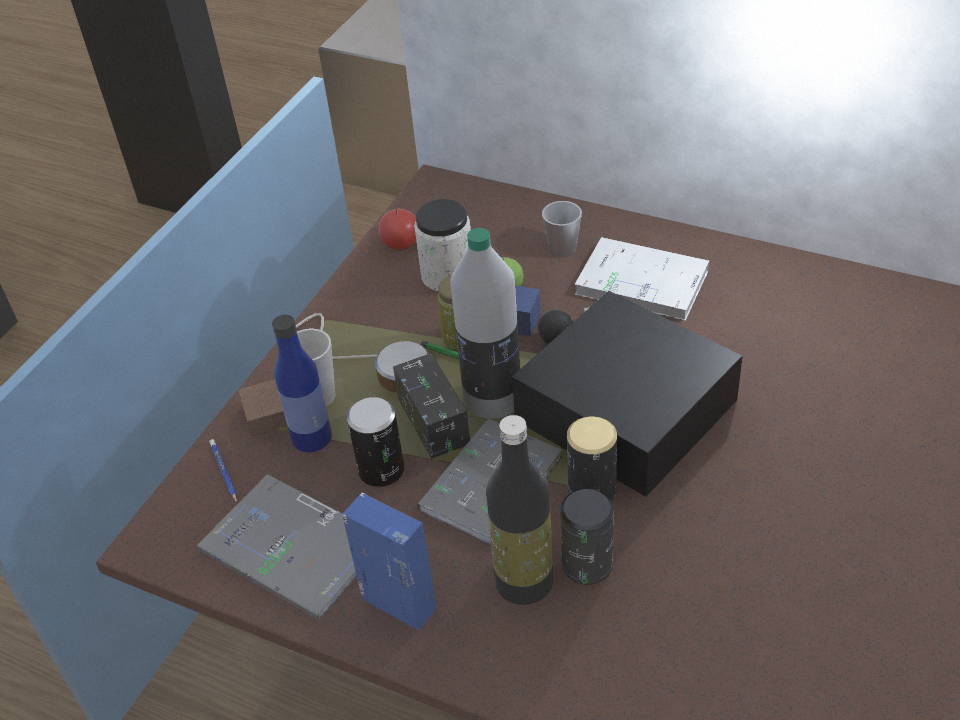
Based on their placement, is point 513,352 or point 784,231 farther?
point 784,231

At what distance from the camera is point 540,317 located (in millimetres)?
1914

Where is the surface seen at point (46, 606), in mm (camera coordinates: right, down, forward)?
(-682, 388, 1880)

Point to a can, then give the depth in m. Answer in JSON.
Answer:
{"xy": [376, 441], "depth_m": 1.615}

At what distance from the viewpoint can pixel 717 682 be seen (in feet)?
4.709

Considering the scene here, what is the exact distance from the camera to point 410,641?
150.5 cm

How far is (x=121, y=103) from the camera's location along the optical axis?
302.8cm

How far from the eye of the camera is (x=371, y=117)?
3072mm

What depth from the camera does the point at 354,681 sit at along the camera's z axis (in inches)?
86.02

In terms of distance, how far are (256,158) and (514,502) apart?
3.174 feet

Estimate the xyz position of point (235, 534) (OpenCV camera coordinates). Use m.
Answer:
(-0.333, 0.238, 1.629)

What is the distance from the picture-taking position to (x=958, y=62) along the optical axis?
165.9 centimetres

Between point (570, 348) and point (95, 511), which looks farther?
point (95, 511)

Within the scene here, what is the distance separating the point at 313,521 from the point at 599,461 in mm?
401

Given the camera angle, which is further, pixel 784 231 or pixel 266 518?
pixel 784 231

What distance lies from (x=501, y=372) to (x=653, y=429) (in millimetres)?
237

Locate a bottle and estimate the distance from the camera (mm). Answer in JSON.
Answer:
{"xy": [485, 327], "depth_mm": 1634}

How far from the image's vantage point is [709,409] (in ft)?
5.518

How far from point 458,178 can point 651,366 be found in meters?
0.675
